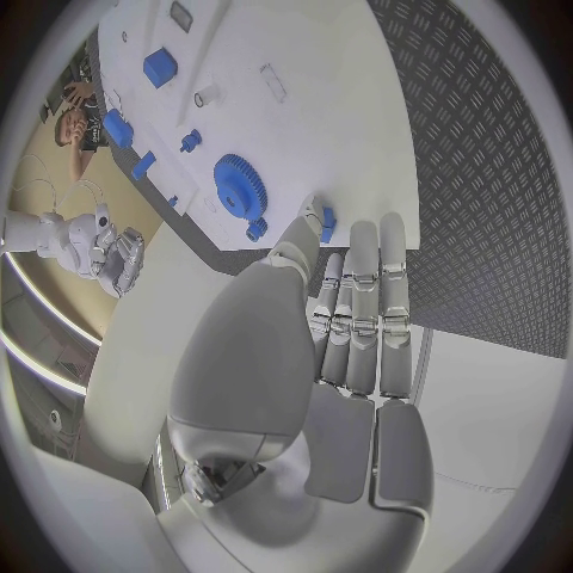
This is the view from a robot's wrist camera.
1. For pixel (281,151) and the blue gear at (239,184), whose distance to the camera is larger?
the blue gear at (239,184)
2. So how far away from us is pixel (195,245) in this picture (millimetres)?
459 millimetres
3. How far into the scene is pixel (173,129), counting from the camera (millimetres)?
113 millimetres
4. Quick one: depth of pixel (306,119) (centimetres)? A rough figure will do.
8 centimetres
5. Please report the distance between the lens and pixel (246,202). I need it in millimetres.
136 millimetres
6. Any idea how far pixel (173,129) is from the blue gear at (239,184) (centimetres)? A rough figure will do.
10 centimetres
